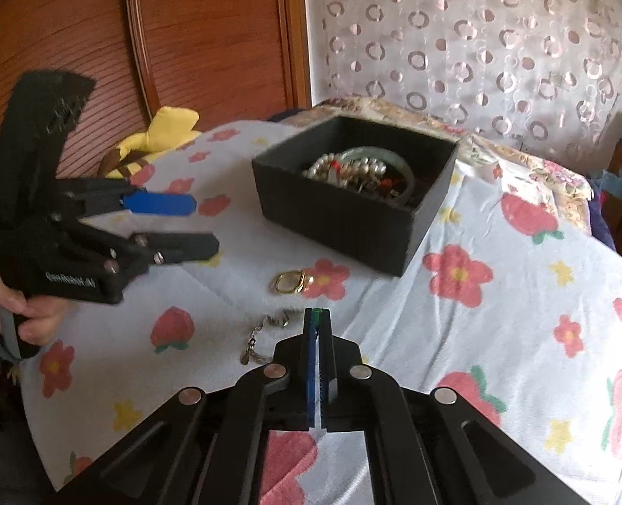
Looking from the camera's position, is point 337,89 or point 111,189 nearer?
point 111,189

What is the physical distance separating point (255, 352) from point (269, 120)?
116.0 centimetres

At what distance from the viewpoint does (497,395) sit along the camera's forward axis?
0.11 metres

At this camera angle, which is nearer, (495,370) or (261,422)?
(261,422)

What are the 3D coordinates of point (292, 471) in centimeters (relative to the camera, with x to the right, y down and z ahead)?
(-1.0, 10.6, 9.9)

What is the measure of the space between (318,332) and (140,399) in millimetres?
125

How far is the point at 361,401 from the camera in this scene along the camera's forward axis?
0.07 meters

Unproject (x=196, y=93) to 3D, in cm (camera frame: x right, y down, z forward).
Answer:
(-40.8, -55.9, 77.2)

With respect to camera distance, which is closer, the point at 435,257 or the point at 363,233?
the point at 363,233

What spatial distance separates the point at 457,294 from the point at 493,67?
1893 millimetres

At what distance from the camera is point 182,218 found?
0.795 ft

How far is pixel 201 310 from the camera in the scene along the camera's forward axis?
0.17 m

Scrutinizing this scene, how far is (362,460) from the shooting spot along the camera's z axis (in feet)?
0.33

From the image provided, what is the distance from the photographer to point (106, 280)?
0.09 metres

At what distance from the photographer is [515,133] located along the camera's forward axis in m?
1.32

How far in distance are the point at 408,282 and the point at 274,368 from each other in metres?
0.12

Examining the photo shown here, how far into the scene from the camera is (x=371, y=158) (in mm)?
227

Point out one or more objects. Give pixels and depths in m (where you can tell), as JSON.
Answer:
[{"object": "black box", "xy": [340, 218], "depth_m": 0.171}, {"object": "gold ring", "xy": [290, 282]}, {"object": "flowered bedsheet", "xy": [516, 315], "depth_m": 0.143}]
